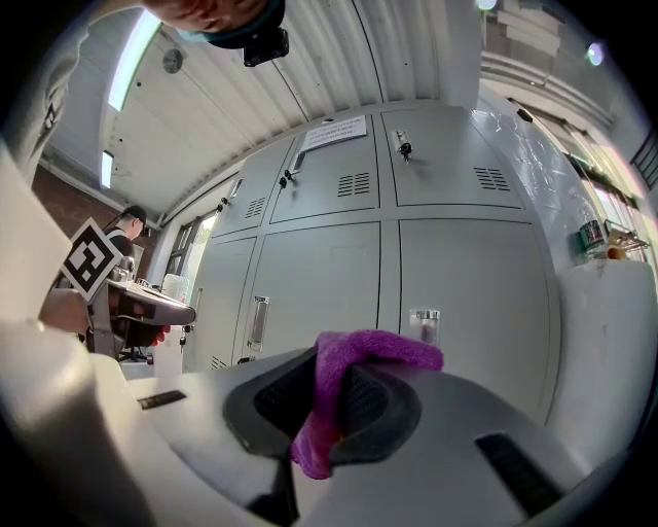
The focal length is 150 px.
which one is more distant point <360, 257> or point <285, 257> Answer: point <285, 257>
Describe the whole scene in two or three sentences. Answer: A wide-angle view shows a black gripper with a purple cloth between its fingers, in front of a bank of grey metal lockers. A person in a dark cap is off to the left near some equipment, and part of another person's head shows upside down or tilted at the top. The room has a ribbed white ceiling with bright strip lights.
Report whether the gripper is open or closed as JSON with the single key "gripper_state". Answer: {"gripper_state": "closed"}
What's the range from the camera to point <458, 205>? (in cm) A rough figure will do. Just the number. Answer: 21
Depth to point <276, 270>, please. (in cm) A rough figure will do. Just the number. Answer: 31
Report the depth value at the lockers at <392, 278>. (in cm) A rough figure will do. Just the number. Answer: 22
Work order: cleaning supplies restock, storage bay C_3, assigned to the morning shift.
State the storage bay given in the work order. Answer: C_3
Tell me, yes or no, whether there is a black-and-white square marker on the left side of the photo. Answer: Yes, there is.
